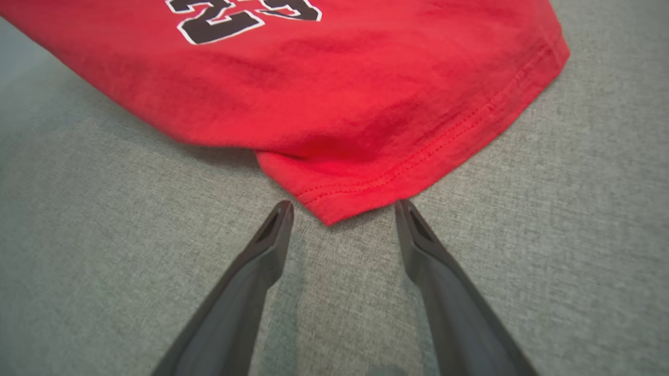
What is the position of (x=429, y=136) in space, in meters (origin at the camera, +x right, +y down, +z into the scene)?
(0.044, -0.023, 0.118)

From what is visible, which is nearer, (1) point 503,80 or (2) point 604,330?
(2) point 604,330

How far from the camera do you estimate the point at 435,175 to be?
0.111 m

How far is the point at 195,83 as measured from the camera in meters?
0.135

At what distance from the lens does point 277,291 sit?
0.326 feet

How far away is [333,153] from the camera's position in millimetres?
121

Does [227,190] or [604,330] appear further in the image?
[227,190]

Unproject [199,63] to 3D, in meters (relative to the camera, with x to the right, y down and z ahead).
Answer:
(-0.072, -0.065, 0.136)

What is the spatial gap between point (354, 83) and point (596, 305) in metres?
0.126

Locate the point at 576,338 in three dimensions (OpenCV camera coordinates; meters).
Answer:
(0.075, 0.047, 0.075)

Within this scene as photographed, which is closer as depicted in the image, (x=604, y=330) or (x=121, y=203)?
(x=604, y=330)

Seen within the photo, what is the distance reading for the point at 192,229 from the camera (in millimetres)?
121

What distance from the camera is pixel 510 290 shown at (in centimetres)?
8.5

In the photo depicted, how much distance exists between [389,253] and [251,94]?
105 millimetres

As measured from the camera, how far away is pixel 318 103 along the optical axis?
5.00 inches

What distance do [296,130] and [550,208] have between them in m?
0.108

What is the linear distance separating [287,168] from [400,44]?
0.285 ft

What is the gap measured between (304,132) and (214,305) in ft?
0.263

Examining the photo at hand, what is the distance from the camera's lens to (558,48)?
13.0 cm

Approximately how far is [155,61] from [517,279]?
0.644 ft

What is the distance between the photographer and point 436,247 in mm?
79
